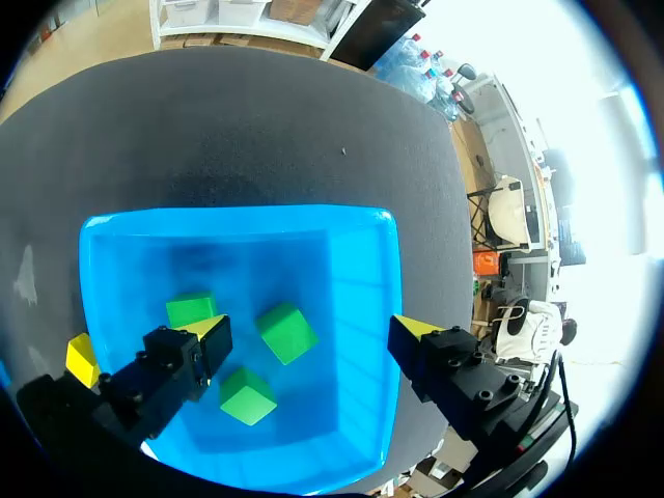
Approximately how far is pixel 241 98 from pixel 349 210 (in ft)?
0.51

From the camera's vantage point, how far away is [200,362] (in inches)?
2.70

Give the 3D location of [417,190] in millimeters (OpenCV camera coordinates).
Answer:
(115, -60, 231)

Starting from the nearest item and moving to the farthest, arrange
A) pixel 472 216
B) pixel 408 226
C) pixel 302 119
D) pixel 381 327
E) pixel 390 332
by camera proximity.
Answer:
pixel 390 332, pixel 381 327, pixel 302 119, pixel 408 226, pixel 472 216

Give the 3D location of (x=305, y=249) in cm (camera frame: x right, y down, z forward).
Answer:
(-1.0, 0.6, 16.8)

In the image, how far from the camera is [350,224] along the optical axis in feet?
0.35

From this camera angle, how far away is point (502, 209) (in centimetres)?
105.5

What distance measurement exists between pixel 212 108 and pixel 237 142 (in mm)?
46

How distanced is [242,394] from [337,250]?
125mm

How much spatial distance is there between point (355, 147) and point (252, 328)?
187mm

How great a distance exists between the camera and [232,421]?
13.2cm

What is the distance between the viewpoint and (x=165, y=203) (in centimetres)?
13.4

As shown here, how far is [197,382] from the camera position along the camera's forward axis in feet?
0.20

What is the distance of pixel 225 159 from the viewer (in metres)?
0.15

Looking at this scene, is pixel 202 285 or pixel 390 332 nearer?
pixel 390 332

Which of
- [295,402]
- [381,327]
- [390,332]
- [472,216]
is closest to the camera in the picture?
[390,332]

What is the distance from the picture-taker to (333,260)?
0.17 meters

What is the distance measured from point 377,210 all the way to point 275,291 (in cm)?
9.3

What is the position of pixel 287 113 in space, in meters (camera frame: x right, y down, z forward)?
(-0.028, -0.119, 0.178)

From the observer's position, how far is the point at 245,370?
13.6cm

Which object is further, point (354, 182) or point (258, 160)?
point (354, 182)

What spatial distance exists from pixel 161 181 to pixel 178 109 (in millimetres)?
70
